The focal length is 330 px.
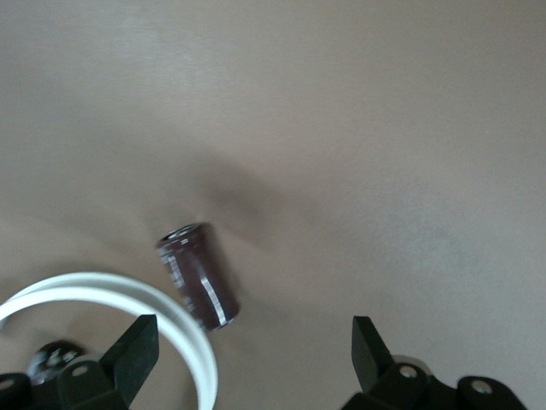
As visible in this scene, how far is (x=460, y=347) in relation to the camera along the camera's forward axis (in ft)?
0.80

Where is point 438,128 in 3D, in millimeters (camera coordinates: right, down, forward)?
(101, -50, 205)

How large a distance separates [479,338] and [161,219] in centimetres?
24.2

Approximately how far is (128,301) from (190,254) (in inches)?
1.91

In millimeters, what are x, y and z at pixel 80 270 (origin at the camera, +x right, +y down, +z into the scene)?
(-129, 41, 216)

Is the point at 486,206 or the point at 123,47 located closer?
the point at 123,47

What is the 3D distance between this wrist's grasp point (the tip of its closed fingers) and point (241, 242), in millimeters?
68

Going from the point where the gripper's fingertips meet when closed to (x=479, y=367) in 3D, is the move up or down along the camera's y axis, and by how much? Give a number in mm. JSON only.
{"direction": "down", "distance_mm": 58}

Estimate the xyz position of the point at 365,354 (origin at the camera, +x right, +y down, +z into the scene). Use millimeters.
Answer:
(34, 56, 126)

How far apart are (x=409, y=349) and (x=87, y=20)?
0.30 metres

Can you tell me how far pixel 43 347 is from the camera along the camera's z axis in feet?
0.72

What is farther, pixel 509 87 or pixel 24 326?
pixel 24 326

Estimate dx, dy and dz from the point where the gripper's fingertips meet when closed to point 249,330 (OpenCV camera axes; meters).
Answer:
(-0.008, 0.024, 0.068)

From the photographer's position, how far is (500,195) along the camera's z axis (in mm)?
217

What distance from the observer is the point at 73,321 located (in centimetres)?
22.4

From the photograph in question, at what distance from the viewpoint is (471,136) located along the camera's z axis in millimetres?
207

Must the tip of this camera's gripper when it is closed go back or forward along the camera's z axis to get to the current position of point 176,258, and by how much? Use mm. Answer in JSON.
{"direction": "forward", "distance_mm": 28}

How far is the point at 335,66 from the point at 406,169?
78mm

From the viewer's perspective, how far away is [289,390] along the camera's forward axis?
244 millimetres

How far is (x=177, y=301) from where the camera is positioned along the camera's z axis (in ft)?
0.74

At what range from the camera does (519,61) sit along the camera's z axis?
0.651ft

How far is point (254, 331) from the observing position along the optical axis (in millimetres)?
232

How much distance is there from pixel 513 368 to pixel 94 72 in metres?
0.35

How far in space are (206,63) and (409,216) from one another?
159 millimetres
